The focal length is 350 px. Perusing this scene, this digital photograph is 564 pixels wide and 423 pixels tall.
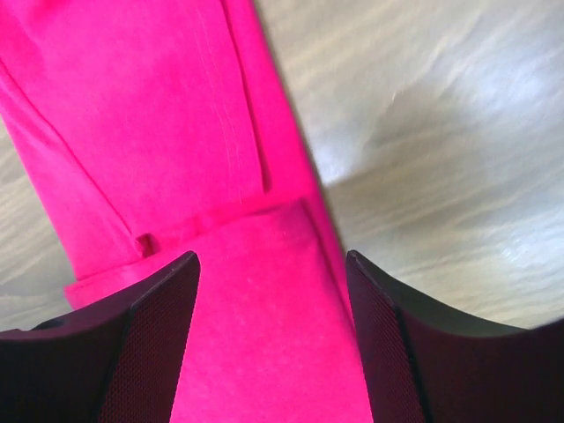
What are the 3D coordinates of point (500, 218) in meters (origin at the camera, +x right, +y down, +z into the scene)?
(0.108, 0.002, 0.172)

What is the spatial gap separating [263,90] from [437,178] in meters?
0.109

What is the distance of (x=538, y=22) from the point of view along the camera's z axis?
0.489ft

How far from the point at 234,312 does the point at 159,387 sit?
14.2 cm

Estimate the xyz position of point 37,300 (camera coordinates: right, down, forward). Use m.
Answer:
(-0.248, 0.087, 0.343)

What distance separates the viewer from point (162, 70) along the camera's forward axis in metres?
0.222

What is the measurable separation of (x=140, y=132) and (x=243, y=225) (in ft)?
0.328

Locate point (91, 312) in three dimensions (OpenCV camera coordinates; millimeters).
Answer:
(-48, 24, 85)

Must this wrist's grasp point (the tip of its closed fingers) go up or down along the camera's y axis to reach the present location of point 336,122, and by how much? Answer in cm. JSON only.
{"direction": "up", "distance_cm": 7.0}

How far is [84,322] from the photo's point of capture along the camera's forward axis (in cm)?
7.6

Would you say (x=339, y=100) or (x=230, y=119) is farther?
(x=230, y=119)

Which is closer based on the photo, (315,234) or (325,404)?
(315,234)

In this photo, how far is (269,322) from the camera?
23.3 cm

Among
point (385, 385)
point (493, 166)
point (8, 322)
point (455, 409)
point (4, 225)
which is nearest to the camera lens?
point (455, 409)

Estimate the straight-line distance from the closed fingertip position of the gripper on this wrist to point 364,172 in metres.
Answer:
0.079

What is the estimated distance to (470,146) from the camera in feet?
0.556

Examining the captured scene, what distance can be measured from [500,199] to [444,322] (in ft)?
0.409

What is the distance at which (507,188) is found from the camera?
16.8 centimetres

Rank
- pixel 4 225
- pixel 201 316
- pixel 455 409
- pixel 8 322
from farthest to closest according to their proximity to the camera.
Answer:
pixel 8 322 → pixel 4 225 → pixel 201 316 → pixel 455 409

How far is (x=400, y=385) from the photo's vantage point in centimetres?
8.0

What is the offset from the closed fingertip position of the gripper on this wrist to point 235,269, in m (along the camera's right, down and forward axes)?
(-0.027, 0.018, 0.087)

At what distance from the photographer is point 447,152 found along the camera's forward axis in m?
0.174

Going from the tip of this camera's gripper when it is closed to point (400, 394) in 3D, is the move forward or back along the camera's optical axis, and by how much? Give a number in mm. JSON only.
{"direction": "back", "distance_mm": 69}

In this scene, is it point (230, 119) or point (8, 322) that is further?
point (8, 322)

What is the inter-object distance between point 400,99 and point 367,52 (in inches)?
1.16

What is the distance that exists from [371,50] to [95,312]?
169 millimetres

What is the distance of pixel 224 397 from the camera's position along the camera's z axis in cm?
26.4
